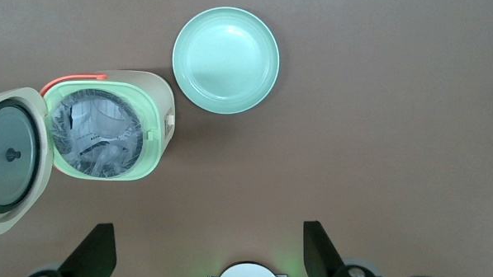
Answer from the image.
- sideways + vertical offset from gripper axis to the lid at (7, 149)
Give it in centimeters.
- 28.4 cm to the left / 3.2 cm down
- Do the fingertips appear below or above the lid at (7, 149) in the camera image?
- below
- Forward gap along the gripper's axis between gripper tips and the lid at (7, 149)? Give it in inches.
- 9.9 in
